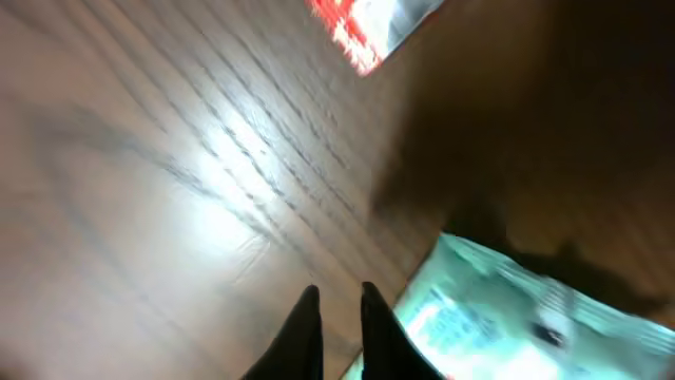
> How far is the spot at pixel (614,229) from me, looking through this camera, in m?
0.109 meters
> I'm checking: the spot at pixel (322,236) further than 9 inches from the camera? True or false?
False
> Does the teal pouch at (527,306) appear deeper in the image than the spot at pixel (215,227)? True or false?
False
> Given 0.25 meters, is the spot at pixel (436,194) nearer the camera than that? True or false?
True
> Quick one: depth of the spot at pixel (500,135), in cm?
10.1 centimeters
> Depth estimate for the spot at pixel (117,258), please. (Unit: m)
0.138 meters
